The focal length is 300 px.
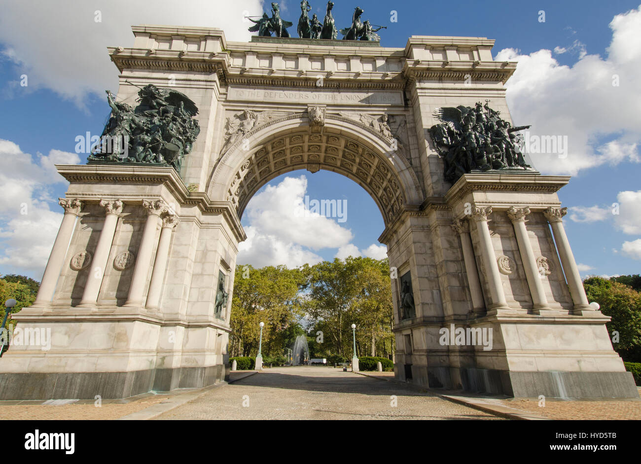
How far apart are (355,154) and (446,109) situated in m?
5.79

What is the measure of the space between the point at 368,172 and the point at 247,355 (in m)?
38.4

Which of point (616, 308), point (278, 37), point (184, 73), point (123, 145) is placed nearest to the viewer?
point (123, 145)

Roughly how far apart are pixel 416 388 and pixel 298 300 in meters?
34.6

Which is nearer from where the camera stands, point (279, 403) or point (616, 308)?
point (279, 403)

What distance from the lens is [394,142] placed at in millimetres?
17578

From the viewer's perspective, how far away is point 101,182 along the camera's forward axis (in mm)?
12586

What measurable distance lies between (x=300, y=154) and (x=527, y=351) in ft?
53.5

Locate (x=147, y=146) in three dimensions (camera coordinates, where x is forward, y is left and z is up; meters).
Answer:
(13.55, 7.81, 3.87)

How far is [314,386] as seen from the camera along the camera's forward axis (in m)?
15.6

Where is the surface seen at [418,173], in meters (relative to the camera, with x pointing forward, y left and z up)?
(16.83, -5.50, 3.28)

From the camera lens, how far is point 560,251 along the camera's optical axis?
12.4 metres

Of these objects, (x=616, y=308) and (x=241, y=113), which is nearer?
(x=241, y=113)

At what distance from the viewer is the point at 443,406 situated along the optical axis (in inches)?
369

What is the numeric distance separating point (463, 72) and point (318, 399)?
19.1 m

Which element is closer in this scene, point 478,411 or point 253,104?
point 478,411

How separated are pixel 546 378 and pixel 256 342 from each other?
129 ft

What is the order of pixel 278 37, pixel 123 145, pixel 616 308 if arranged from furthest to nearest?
1. pixel 616 308
2. pixel 278 37
3. pixel 123 145

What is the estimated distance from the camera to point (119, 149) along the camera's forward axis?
43.1ft

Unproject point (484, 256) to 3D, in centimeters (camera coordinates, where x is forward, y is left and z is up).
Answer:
(1238, -675, -101)

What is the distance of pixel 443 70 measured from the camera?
17766 mm

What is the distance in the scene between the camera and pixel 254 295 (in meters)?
42.7

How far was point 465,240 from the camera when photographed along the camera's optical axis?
45.1 feet
